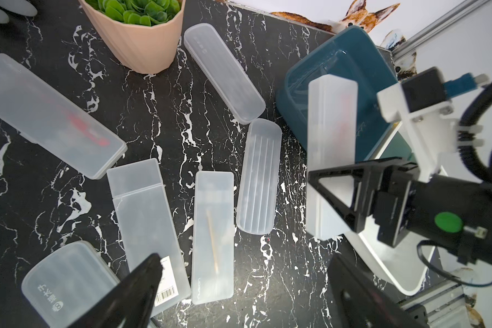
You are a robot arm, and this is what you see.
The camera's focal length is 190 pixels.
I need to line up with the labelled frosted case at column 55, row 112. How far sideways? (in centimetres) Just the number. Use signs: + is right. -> -27.5
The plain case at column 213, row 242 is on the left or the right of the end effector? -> left
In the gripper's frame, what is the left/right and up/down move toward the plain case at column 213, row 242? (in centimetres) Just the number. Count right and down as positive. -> (-5.6, 16.8)
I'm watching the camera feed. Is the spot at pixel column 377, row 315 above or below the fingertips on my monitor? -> below
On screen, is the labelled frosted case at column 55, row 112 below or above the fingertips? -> above
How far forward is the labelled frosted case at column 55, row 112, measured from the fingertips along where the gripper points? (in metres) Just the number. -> 0.203
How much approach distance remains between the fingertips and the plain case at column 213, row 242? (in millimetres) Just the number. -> 154
